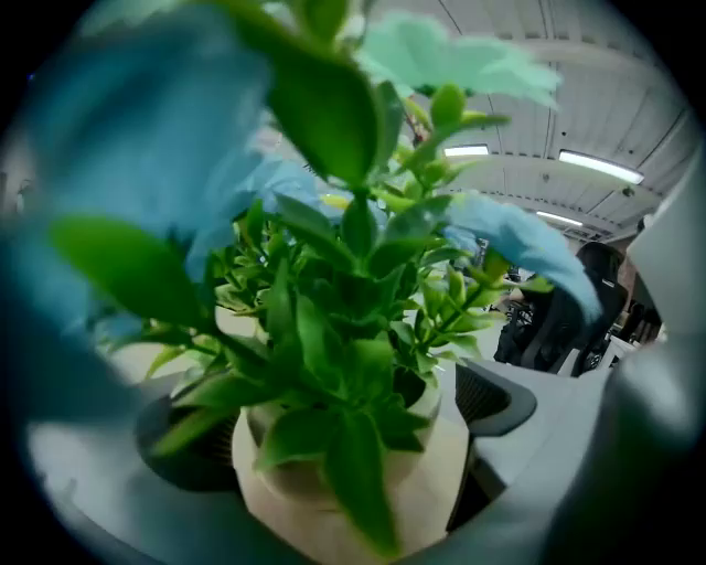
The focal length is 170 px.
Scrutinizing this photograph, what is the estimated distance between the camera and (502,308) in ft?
8.364

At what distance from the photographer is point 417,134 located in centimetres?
209.5

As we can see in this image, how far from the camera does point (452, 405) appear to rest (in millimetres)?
818

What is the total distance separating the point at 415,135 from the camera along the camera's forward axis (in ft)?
7.021
